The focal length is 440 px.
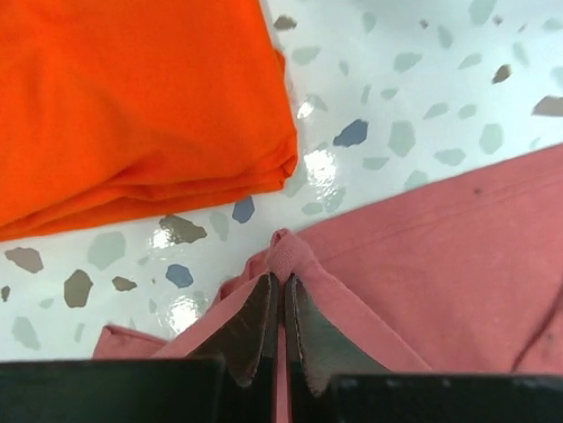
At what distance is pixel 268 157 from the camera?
22.5cm

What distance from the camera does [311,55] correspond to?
0.253m

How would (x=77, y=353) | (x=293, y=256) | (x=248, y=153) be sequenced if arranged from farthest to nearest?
(x=77, y=353)
(x=248, y=153)
(x=293, y=256)

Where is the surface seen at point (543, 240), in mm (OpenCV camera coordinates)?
(146, 16, 242)

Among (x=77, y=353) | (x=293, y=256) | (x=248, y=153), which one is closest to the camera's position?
(x=293, y=256)

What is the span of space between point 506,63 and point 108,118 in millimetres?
219

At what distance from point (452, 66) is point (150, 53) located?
16.5 centimetres

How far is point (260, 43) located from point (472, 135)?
12.7cm

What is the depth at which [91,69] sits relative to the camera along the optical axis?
9.15 inches

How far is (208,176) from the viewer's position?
215 millimetres

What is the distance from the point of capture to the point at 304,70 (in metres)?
0.252

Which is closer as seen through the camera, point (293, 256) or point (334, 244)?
point (293, 256)

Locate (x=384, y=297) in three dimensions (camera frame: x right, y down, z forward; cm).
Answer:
(5.6, 4.8, 24.0)

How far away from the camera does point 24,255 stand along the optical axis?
0.808 ft

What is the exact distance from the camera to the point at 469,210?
0.243 metres

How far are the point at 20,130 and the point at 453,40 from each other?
238 millimetres

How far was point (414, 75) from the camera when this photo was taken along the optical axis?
251 millimetres

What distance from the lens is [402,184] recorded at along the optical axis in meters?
0.246

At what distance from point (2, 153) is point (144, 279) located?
9.5 centimetres

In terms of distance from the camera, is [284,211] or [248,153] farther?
[284,211]

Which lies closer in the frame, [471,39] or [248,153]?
[248,153]

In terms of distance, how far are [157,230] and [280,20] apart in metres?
0.137

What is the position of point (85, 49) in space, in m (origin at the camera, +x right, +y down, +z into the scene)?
(-0.102, -0.084, 0.232)
